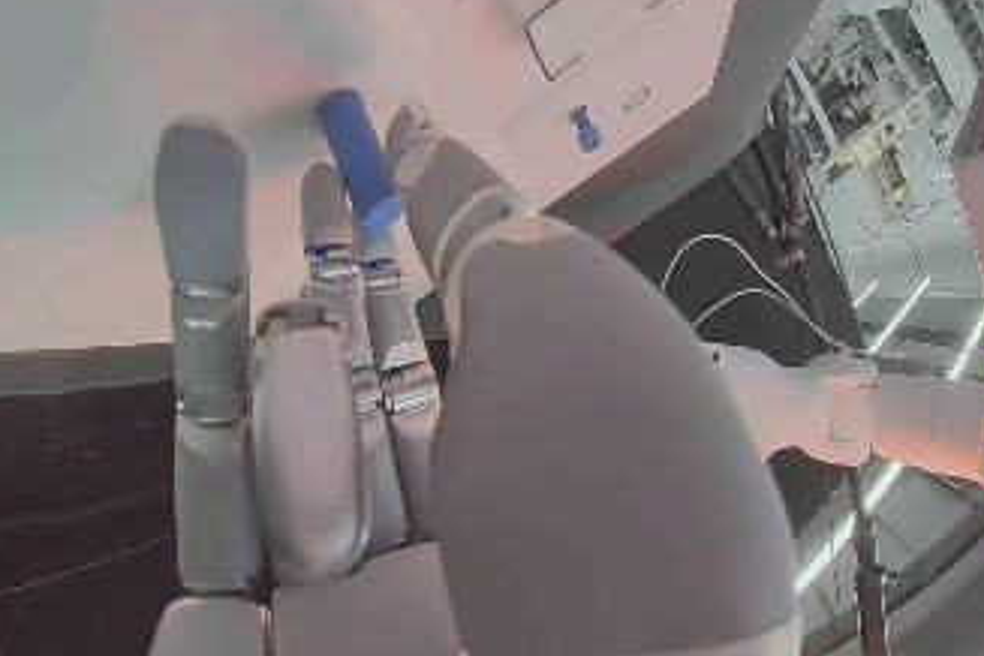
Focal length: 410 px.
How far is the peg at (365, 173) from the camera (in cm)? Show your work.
True span ≈ 4.3 cm
Edge pixels: (334, 95), (387, 226)
Span in the image = √((387 − 334)² + (226 − 95)²) = 141 px
Depth = focal length × true span ÷ span in the image = 410 × 4.3 ÷ 141 = 12.5 cm
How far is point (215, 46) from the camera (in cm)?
9.5
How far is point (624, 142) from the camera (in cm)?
31.3
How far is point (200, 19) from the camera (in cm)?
8.5
